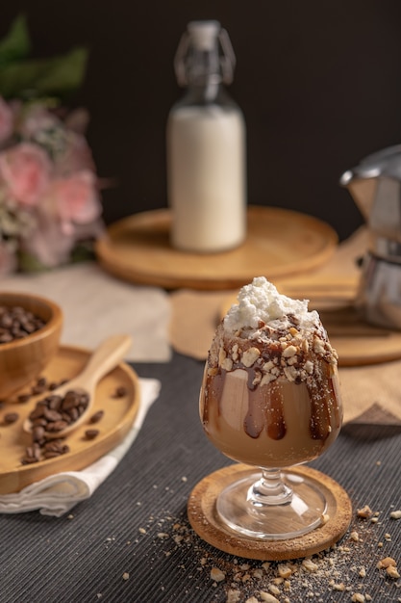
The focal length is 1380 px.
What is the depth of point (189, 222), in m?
1.34
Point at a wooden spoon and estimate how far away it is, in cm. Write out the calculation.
Location: (89, 379)
Endpoints: (44, 435), (124, 335)
Apparent size = √((124 − 44)² + (435 − 335)²) = 128 px
True size ≈ 9.6 cm
Distance from the camera = focal length × true size ÷ apparent size = 1380 × 9.6 ÷ 128 = 103.5 cm
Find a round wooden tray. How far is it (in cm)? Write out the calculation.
Location: (214, 270)
Endpoints: (97, 256), (336, 243)
Apparent size = √((336 − 97)² + (256 − 243)²) = 239 px
True size ≈ 23.5 cm
Distance from the camera = focal length × true size ÷ apparent size = 1380 × 23.5 ÷ 239 = 135.7 cm
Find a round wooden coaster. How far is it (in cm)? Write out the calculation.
Location: (266, 548)
Endpoints: (187, 513), (349, 523)
Apparent size = √((349 − 187)² + (523 − 513)²) = 162 px
True size ≈ 10.1 cm
Distance from the camera = focal length × true size ÷ apparent size = 1380 × 10.1 ÷ 162 = 86.0 cm
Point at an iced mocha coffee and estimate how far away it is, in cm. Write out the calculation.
Location: (271, 381)
Endpoints: (263, 277), (275, 466)
Apparent size = √((275 − 263)² + (466 − 277)²) = 189 px
True size ≈ 11.4 cm
Distance from the camera = focal length × true size ÷ apparent size = 1380 × 11.4 ÷ 189 = 83.2 cm
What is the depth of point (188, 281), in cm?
127.6
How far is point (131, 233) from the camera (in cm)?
143.2
